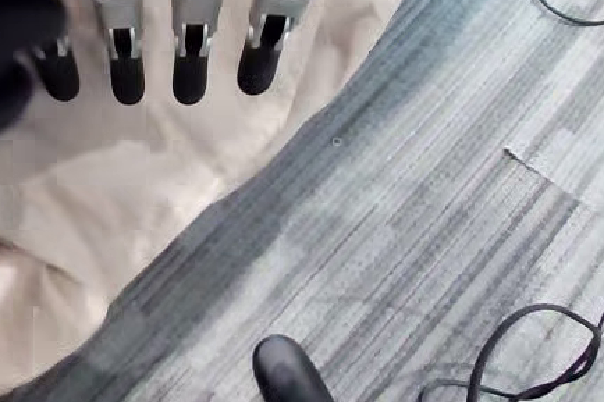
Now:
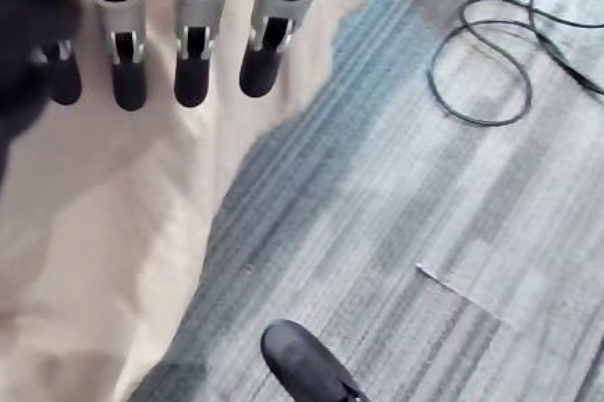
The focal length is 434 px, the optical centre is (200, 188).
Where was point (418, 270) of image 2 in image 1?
on the gripper
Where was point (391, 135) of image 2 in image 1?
on the gripper
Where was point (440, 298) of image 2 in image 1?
on the gripper
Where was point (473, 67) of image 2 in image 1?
on the gripper
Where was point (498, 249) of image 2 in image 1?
on the gripper
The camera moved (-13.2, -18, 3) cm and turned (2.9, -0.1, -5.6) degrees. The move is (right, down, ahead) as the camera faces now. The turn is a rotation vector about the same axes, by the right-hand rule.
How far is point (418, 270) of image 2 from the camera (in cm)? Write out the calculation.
Match in image 1: it moves with the camera, so can't triangulate
Depth ≈ 6.7 cm
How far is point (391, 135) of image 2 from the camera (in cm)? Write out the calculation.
Match in image 1: it moves with the camera, so can't triangulate
Depth ≈ 5.8 cm
